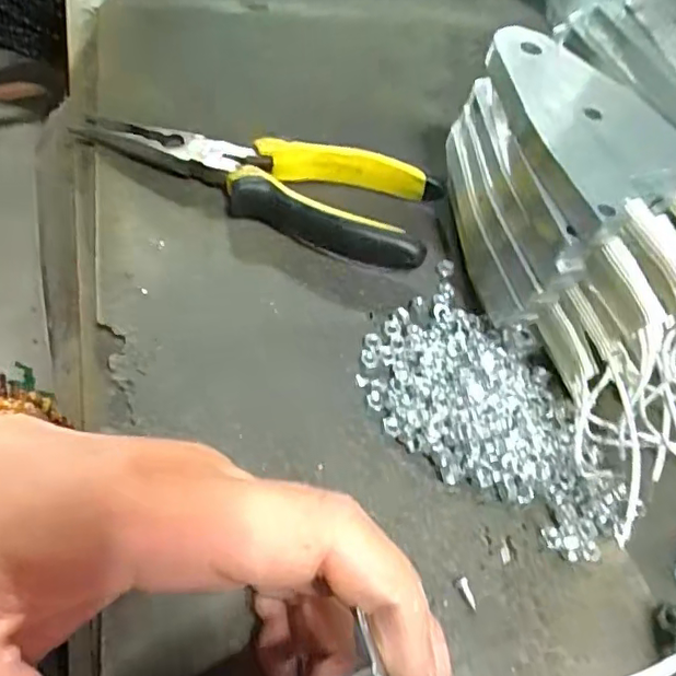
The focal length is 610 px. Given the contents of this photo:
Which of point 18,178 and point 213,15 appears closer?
point 213,15

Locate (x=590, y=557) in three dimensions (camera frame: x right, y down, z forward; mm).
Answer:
(94, 82, 228)

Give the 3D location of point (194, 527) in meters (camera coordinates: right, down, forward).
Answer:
(-0.031, 0.040, 0.130)

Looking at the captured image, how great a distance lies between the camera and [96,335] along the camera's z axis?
262mm

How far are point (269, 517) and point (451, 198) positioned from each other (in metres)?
0.240

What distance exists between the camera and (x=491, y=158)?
30.4cm

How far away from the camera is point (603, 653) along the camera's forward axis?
0.691 feet

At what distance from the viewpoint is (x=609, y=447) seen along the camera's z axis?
0.262m

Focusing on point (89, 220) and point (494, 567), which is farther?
point (89, 220)

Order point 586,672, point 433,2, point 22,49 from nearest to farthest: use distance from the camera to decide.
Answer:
point 586,672 → point 433,2 → point 22,49

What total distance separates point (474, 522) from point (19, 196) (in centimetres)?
148.1

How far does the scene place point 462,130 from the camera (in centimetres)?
32.1

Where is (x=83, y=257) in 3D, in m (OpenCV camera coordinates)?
(-0.117, -0.037, 0.282)

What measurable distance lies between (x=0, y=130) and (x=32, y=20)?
51.6 cm

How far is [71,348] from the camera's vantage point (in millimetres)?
265

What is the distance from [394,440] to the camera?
0.249 meters

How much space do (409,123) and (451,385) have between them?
0.811ft

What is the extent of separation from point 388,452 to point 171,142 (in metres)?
0.197

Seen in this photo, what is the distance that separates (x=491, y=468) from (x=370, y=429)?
0.051 m

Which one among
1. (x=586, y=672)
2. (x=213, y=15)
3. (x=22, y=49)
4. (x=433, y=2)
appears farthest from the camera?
(x=22, y=49)

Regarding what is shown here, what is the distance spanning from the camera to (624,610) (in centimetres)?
22.1

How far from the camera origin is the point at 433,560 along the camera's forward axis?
21.6 cm

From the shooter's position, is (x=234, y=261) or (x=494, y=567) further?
(x=234, y=261)
